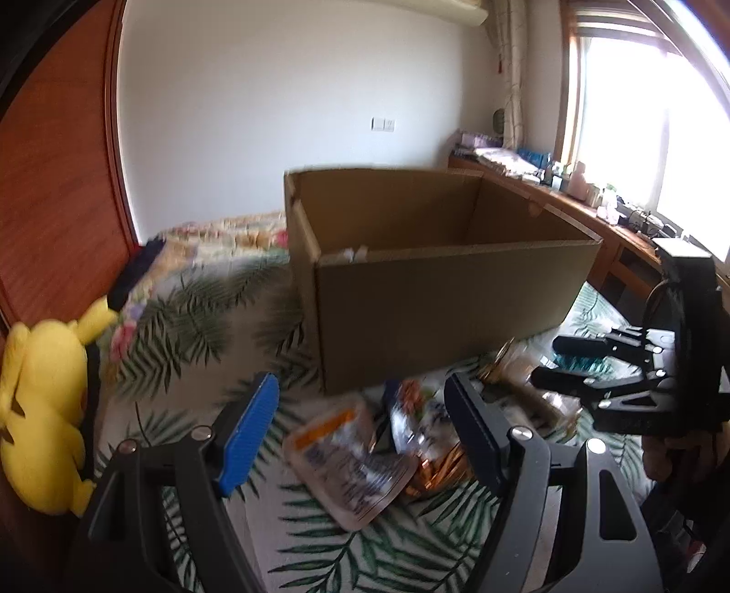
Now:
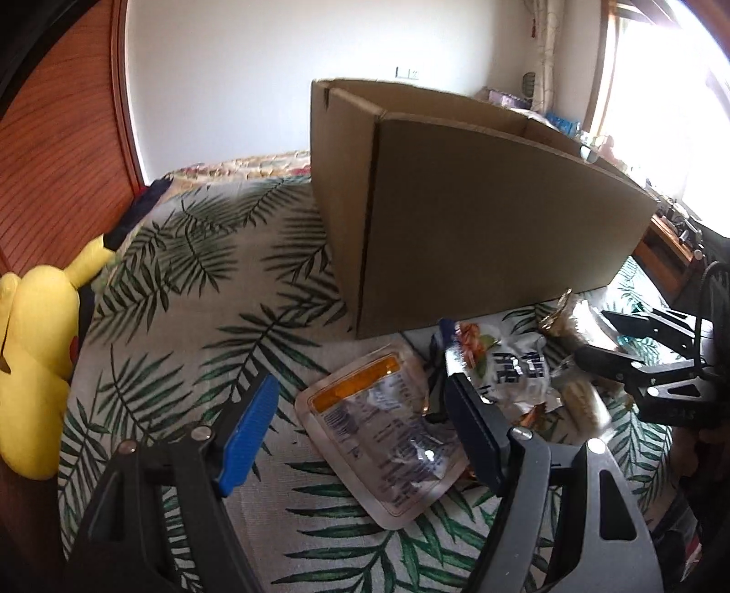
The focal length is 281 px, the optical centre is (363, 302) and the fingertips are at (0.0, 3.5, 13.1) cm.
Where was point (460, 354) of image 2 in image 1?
[400, 406]
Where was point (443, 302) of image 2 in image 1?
[394, 363]
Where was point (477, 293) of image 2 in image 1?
[425, 352]
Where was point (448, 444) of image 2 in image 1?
[392, 469]
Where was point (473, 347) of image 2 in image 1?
[413, 399]
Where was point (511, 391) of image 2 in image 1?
[445, 430]
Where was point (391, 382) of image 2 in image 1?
[349, 428]
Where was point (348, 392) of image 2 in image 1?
[319, 435]
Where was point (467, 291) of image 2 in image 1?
[416, 352]
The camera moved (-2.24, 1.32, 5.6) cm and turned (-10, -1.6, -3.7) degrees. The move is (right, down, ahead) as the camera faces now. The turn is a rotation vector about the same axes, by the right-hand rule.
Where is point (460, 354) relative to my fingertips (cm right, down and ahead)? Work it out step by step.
Same point in image 1: (400, 406)
Lens distortion: small
Without the rotation = (400, 406) rotated by (10, 1.6, 3.7) degrees = (401, 356)
Parallax in x = 401 − 460 = -59 px
Pixels from centre = 401 − 363 = 38 px
Depth = (focal length × move right − pixels from centre × move ahead) / parallax = (281 × (-2.24) − 38 × 5.6) / (-59) = (-629.44 − 212.8) / (-59) = -842.24 / (-59) = 14.3 cm
Right of the camera ≈ 5.2 cm
Down from the camera ≈ 2.8 cm
Offset = (right, down, depth) − fingertips = (5.2, 2.8, 14.3) − (0.0, 3.5, 13.1) = (5.2, -0.7, 1.2) cm
Would the fingertips close on that exact spot? no
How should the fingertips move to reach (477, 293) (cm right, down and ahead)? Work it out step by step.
Same point in image 1: (425, 352)
Lens distortion: too large to triangulate
Depth by eye ≈ 15.7 cm
Right of the camera ≈ 6.8 cm
Down from the camera ≈ -0.6 cm
Offset = (right, down, depth) − fingertips = (6.8, -0.6, 15.7) − (0.0, 3.5, 13.1) = (6.8, -4.1, 2.6) cm
Would the fingertips close on that exact spot? no
